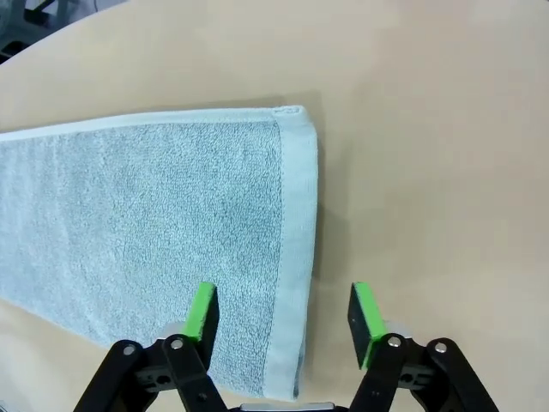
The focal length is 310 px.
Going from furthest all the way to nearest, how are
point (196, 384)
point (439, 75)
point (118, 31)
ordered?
point (118, 31)
point (439, 75)
point (196, 384)

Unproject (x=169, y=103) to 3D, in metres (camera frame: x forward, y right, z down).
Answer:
(0.171, -0.064, -0.066)

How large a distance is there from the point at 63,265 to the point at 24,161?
102 mm

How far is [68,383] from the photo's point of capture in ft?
0.883

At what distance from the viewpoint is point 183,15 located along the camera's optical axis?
0.158m

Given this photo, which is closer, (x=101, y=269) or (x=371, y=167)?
(x=371, y=167)

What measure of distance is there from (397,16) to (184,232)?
176 millimetres

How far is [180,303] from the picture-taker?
0.641ft

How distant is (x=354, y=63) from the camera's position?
5.68 inches

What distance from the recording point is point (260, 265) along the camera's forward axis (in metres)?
0.175

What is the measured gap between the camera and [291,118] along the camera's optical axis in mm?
149

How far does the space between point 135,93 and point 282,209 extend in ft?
0.395

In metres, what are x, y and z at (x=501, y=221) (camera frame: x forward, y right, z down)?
(0.141, 0.126, 0.005)

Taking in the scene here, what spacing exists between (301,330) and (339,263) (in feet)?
0.141

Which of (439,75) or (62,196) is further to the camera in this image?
(62,196)

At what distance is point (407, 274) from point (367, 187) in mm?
54

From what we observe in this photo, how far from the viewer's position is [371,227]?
16.0cm

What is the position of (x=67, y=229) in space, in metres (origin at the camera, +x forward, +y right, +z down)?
(0.210, -0.167, 0.013)

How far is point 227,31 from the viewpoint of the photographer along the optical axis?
15.5 centimetres

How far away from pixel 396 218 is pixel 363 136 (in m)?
0.047

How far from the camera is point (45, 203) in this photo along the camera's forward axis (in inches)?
8.33

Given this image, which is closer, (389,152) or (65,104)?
(389,152)

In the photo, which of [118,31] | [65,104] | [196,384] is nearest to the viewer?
[196,384]
